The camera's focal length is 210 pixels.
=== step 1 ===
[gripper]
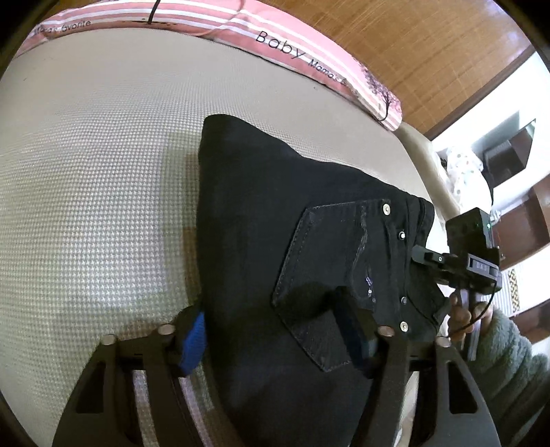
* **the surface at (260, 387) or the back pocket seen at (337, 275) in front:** surface at (260, 387)
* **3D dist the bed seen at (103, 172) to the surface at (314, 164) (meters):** 0.15
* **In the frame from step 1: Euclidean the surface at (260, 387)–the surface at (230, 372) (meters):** 0.02
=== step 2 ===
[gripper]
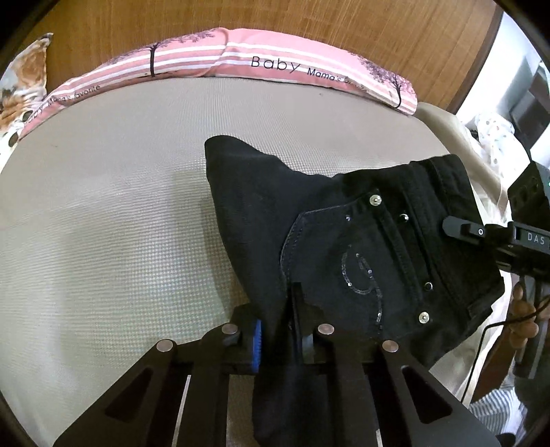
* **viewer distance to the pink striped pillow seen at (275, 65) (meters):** 0.31
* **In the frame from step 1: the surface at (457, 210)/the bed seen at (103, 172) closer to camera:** bed seen at (103, 172)
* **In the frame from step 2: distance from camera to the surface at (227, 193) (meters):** 0.13
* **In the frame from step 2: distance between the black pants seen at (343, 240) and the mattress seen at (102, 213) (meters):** 0.22
